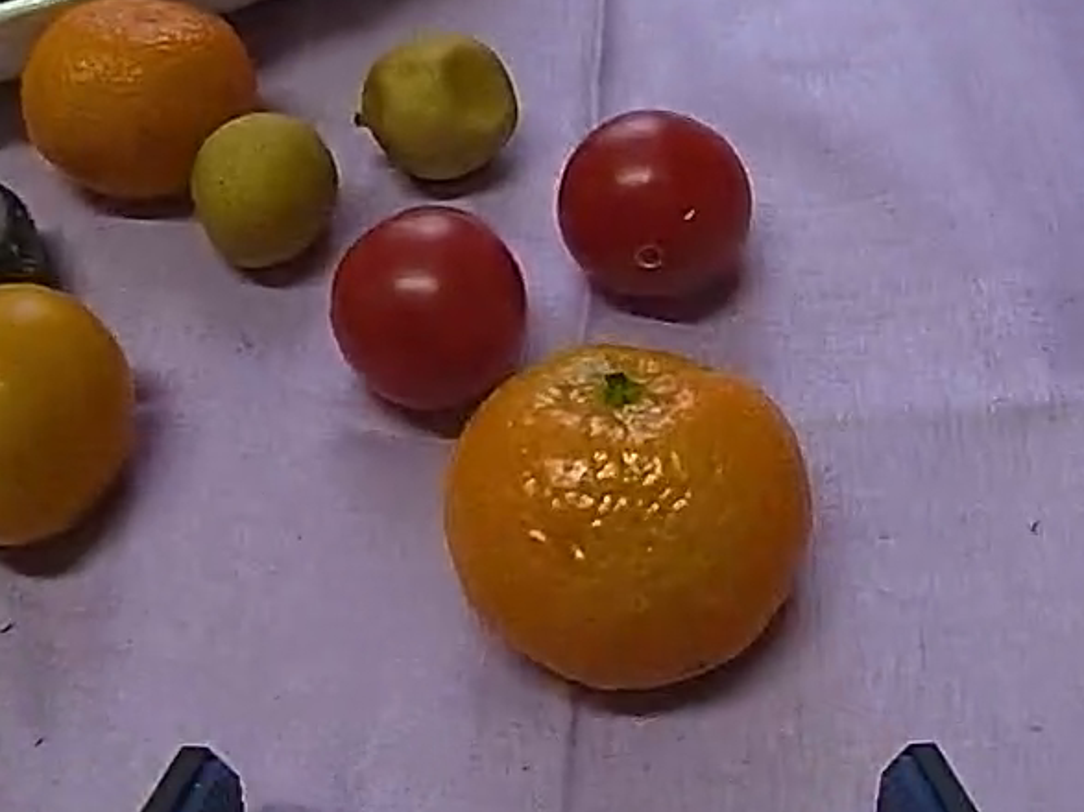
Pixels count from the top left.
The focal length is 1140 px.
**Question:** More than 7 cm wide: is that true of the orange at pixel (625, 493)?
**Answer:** no

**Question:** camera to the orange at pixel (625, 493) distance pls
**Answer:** 12.0 cm

